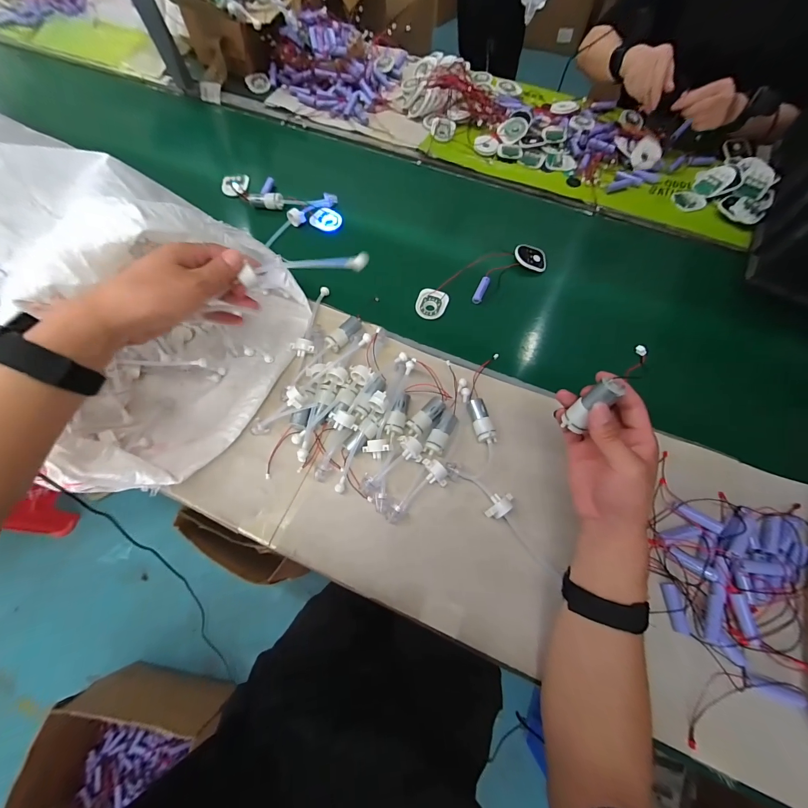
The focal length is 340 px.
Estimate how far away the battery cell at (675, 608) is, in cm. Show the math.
Edge pixels: (669, 581), (684, 635)
Actual size ≈ 6.2 cm
Size in the image = sqrt((684 - 669)^2 + (635 - 581)^2) = 56 px
Distance from the camera = focal length * actual size / size in the image = 340 * 6.2 / 56 = 37.6 cm
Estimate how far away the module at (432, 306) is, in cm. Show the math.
Edge pixels: (414, 304), (448, 304)
Actual size ≈ 5.5 cm
Size in the image = 448 - 414 = 34 px
Distance from the camera = focal length * actual size / size in the image = 340 * 5.5 / 34 = 55.0 cm
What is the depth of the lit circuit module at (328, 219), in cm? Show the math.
Edge pixels: (308, 220), (343, 220)
Actual size ≈ 6.5 cm
Size in the image = 343 - 308 = 35 px
Distance from the camera = focal length * actual size / size in the image = 340 * 6.5 / 35 = 63.1 cm
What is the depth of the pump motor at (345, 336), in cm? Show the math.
Edge pixels: (326, 349), (360, 319)
Actual size ≈ 7.0 cm
Size in the image = sqrt((360 - 326)^2 + (349 - 319)^2) = 45 px
Distance from the camera = focal length * actual size / size in the image = 340 * 7.0 / 45 = 52.9 cm
